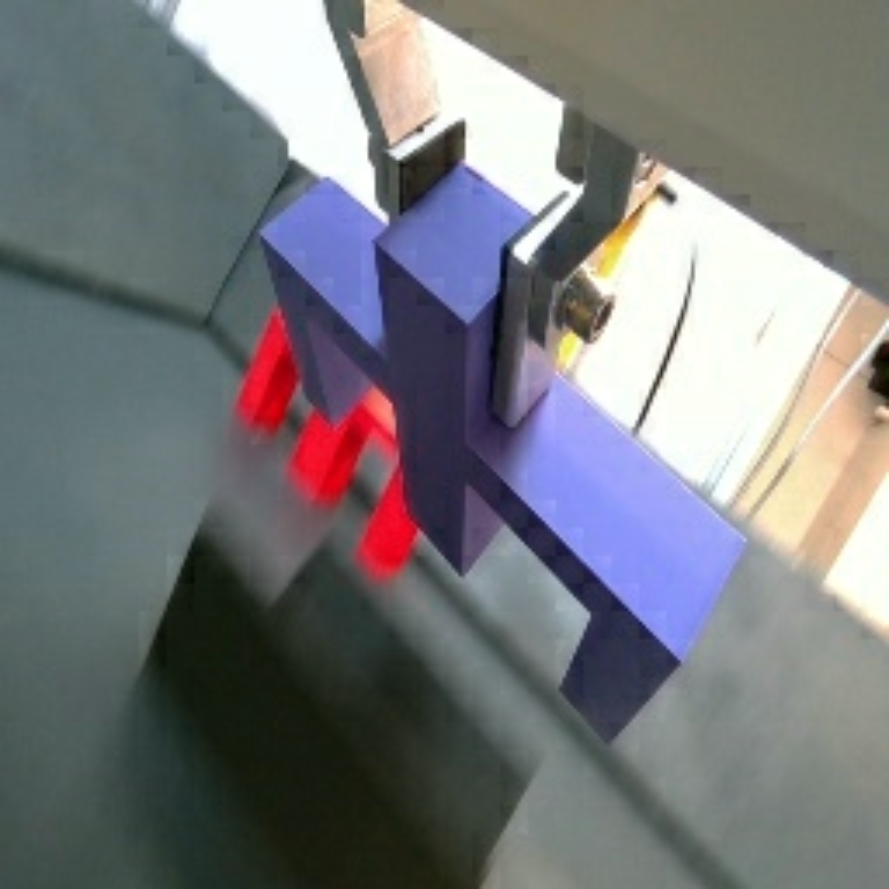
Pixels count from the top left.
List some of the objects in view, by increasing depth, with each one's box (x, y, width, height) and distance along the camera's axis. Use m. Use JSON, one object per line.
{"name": "red plastic block", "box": [358, 469, 59, 111], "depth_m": 0.351}
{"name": "red plastic block", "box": [236, 309, 63, 125], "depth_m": 0.404}

